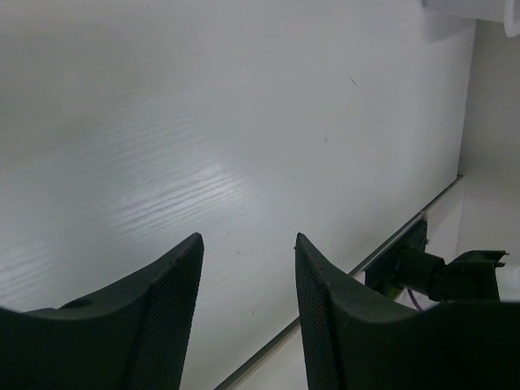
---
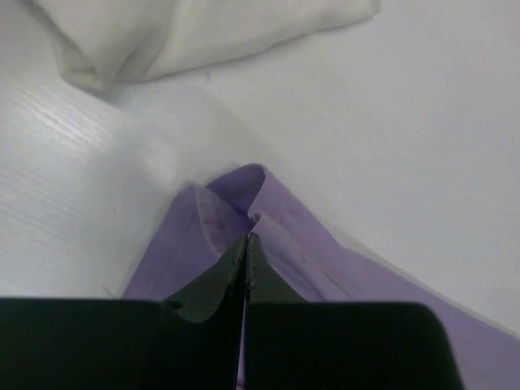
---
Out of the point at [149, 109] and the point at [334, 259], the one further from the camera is the point at [334, 259].
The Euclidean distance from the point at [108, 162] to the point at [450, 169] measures 12.5 in.
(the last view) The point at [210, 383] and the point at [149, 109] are 8.3 in apart.
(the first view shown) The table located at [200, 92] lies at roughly 9.5 in from the camera.
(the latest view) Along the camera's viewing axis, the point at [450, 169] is 13.7 in out.
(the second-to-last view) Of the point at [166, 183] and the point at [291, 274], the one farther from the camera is the point at [291, 274].
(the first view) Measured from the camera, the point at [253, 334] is 13.5 in away.
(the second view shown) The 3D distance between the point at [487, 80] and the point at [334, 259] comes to 10.0 in.
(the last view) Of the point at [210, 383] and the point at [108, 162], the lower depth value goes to the point at [210, 383].
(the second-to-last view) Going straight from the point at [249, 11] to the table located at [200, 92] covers 2.9 in.
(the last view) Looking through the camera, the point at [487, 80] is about 14.0 in away.
